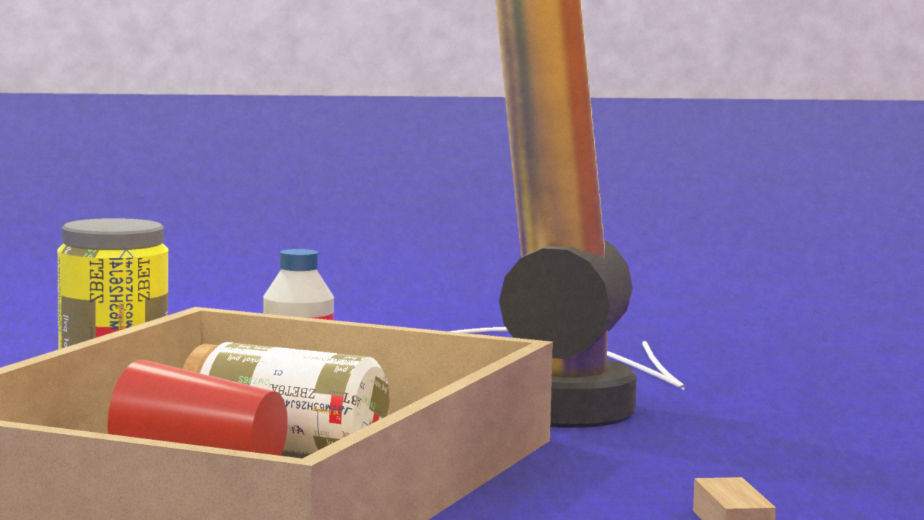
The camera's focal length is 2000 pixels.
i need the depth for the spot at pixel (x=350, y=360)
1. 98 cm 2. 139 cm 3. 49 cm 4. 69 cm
2
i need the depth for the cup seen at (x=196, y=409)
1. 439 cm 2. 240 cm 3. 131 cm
3
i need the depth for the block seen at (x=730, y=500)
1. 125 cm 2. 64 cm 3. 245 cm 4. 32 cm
1
